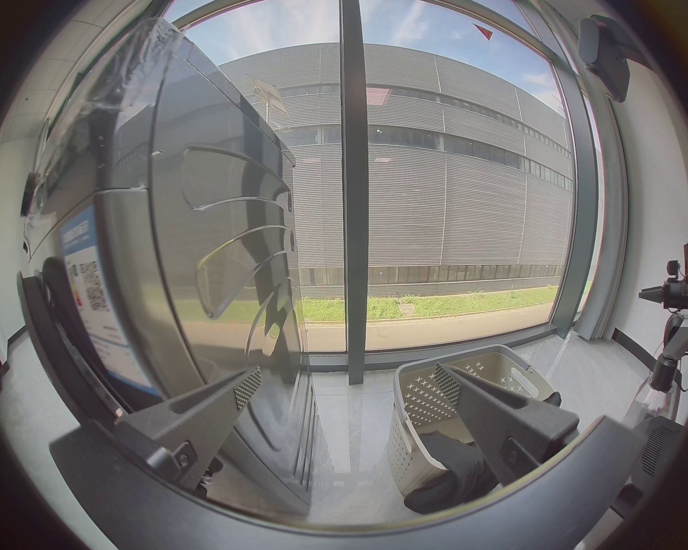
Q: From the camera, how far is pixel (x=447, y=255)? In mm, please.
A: 741
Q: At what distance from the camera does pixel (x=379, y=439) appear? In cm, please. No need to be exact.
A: 48
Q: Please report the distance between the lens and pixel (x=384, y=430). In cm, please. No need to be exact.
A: 51
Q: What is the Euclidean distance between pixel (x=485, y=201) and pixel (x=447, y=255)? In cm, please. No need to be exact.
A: 31
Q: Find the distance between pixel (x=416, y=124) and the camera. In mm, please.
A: 556
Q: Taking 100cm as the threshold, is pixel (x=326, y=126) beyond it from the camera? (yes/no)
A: No
